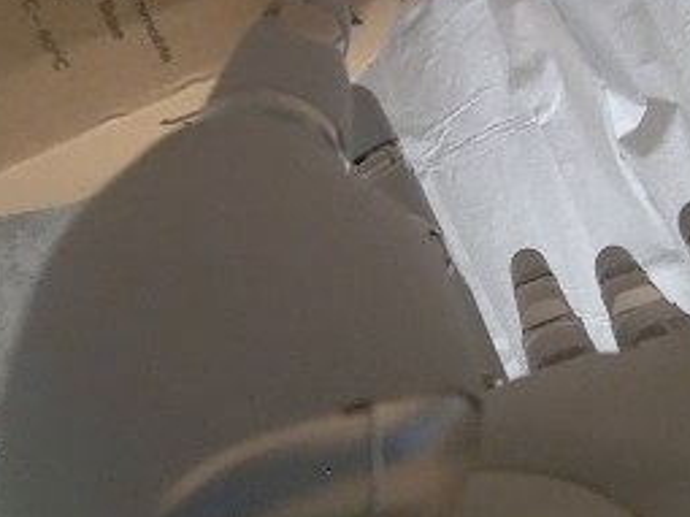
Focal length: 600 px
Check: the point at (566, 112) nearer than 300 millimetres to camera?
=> No
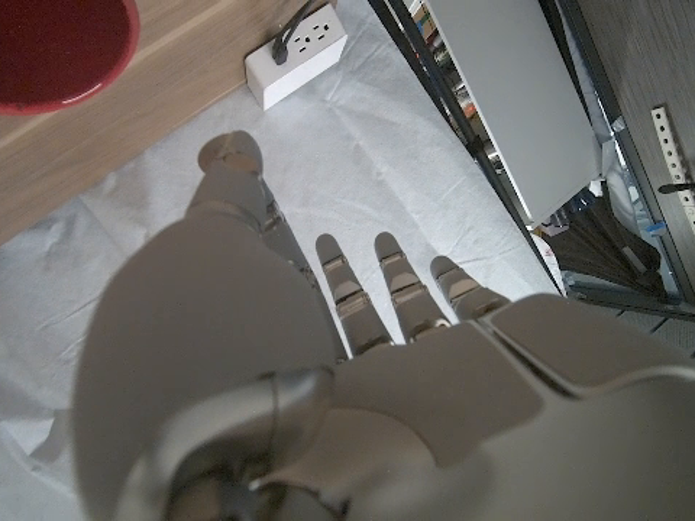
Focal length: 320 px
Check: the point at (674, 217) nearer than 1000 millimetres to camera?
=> No
